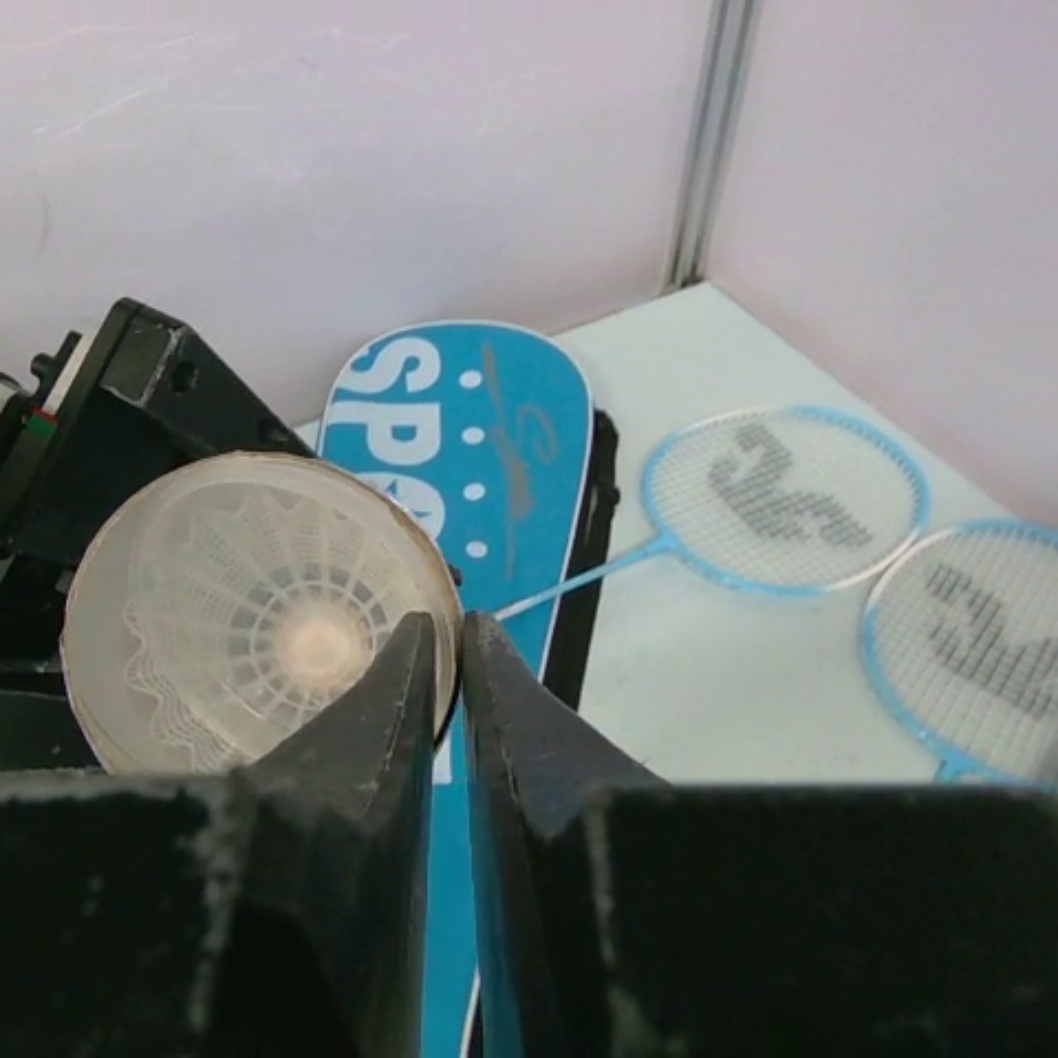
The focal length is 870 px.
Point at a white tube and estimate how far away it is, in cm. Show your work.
Pixel: (91, 662)
Edges: (61, 637), (451, 575)
Span in pixels = sqrt((451 - 61)^2 + (637 - 575)^2) = 395 px
Actual span ≈ 6.6 cm
Depth = focal length * actual span / span in pixels = 870 * 6.6 / 395 = 14.5 cm
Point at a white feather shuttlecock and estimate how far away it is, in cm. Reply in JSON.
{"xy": [281, 631], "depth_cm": 15.0}
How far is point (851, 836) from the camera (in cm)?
3.3
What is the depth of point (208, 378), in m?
0.199
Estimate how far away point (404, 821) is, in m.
0.077
